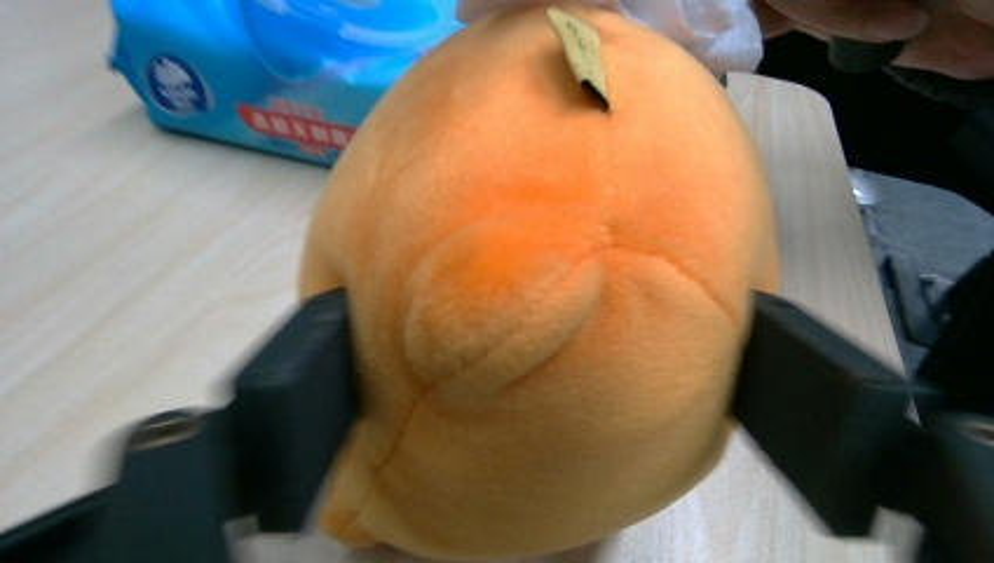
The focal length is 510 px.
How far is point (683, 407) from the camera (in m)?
0.08
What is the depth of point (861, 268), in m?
0.24
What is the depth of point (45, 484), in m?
0.14
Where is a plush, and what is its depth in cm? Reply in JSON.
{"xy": [540, 292], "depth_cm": 6.7}
